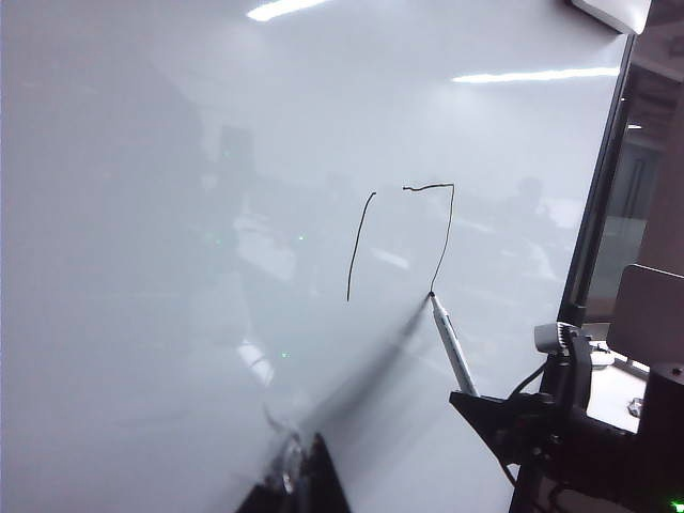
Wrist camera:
How far from the camera would you say the whiteboard at (127, 215) is? 32.2 cm
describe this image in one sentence A black robot arm holds a white pen against a glossy whiteboard with a couple of thin black strokes on it, with part of a room visible at the right.
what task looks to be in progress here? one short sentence A robot arm is writing or drawing on a whiteboard.
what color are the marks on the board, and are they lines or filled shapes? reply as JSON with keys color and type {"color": "black", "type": "lines"}
